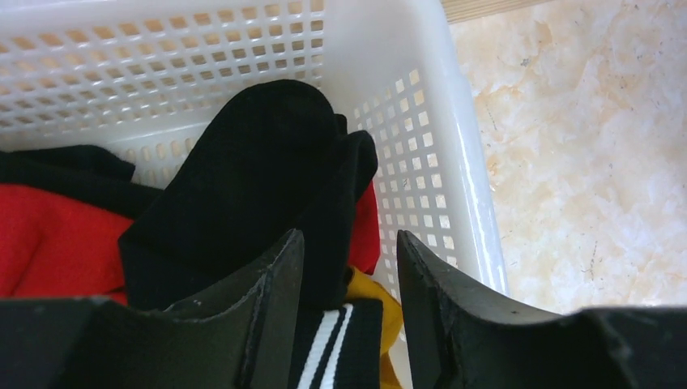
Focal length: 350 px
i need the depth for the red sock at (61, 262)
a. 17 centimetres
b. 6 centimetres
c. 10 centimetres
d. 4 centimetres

a

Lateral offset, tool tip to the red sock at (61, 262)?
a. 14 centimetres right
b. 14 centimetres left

b

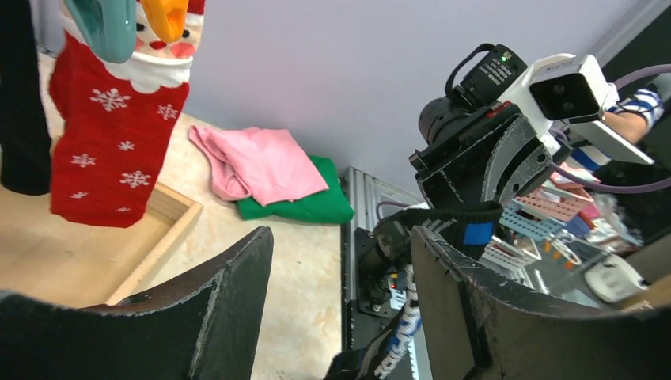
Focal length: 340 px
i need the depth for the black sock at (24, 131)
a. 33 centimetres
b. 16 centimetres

a

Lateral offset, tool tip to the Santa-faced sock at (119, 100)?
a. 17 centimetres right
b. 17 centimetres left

b

